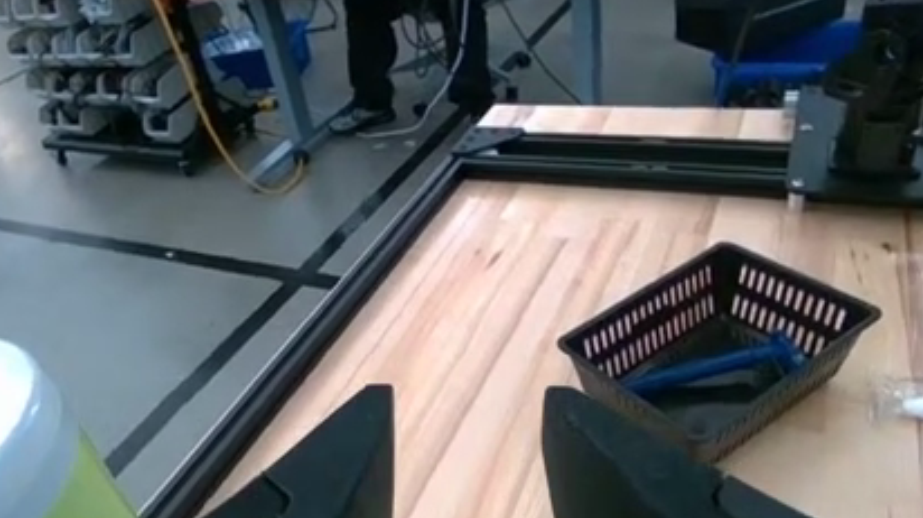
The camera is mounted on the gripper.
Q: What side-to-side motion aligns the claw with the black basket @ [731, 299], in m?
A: right by 0.214 m
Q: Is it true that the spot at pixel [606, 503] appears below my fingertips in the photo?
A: yes
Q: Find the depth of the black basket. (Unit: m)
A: 0.502 m
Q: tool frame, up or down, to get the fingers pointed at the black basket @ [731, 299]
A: down
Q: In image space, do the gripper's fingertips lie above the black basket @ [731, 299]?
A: no
